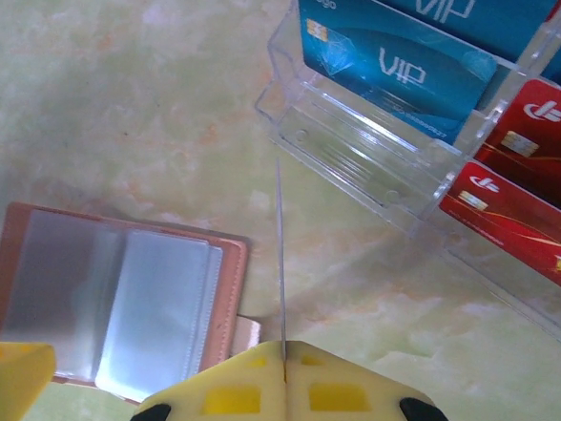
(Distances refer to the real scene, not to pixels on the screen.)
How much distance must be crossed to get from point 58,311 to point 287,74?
0.206 metres

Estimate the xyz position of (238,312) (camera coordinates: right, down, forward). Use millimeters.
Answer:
(-24, 58, 210)

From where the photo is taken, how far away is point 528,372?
16.5cm

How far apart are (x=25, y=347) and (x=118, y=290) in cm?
6.9

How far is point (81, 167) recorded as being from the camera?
0.262 m

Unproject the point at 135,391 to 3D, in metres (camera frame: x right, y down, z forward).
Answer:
(-0.085, 0.106, 0.214)

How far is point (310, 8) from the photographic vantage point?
0.518ft

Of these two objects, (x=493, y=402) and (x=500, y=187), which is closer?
(x=500, y=187)

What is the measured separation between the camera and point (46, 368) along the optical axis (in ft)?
0.539

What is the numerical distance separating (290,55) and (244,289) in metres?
0.143

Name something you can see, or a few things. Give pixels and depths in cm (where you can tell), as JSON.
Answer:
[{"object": "single card", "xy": [280, 252]}, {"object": "tiered rack", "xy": [351, 147], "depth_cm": 20.6}]

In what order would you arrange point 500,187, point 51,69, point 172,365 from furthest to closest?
point 51,69 > point 172,365 > point 500,187

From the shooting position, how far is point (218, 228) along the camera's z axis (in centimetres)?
22.2

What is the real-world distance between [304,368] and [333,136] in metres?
0.155

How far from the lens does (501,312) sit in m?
0.172

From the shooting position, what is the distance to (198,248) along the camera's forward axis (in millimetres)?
221

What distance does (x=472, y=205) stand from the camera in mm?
159

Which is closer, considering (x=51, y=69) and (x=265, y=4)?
(x=265, y=4)
